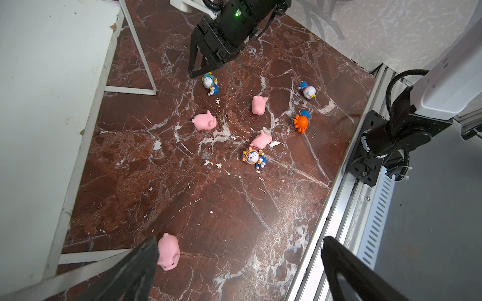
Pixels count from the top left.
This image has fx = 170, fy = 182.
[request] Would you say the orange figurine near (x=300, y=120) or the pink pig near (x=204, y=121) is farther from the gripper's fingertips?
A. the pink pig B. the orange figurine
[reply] B.
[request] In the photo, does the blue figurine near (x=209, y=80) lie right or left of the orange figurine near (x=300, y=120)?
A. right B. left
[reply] B.
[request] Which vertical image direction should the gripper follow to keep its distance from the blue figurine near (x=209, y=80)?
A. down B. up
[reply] A.
